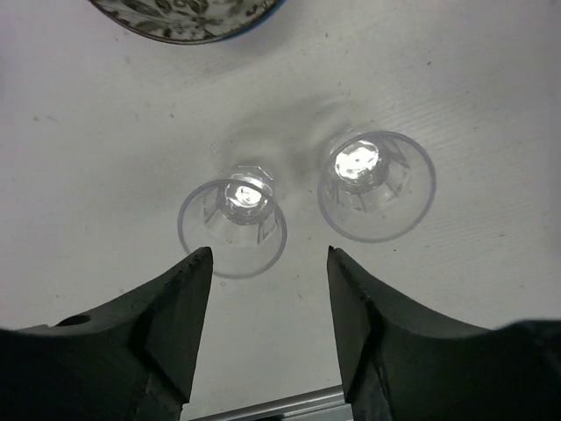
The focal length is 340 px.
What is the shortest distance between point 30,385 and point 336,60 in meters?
0.23

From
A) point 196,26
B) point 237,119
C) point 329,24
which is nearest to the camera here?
point 196,26

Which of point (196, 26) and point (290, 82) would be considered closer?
point (196, 26)

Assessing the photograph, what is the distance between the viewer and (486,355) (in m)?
0.04

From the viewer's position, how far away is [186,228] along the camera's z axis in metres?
0.28

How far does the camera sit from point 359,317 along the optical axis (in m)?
0.09

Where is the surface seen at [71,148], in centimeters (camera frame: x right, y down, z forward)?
(-16.1, -4.8, 25.3)

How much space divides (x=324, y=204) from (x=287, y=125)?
66 mm

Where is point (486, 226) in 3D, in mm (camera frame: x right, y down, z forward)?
(157, 11, 265)

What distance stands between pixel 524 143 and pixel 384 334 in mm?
234

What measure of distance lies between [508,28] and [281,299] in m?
0.26

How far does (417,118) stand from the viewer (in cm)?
23.6

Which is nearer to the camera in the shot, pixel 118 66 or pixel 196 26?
pixel 196 26

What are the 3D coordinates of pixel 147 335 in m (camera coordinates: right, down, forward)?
(-0.031, 0.027, 0.076)

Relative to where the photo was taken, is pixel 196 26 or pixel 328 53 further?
pixel 328 53

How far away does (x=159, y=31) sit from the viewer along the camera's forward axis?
15.2 centimetres

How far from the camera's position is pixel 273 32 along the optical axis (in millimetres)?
218

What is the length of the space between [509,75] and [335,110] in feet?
0.38

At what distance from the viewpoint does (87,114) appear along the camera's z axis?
243 millimetres

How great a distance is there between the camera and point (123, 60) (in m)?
0.23

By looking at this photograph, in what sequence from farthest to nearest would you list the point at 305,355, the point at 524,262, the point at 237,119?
the point at 305,355, the point at 524,262, the point at 237,119

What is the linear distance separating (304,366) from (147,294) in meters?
0.28

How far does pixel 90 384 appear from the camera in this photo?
0.184 feet
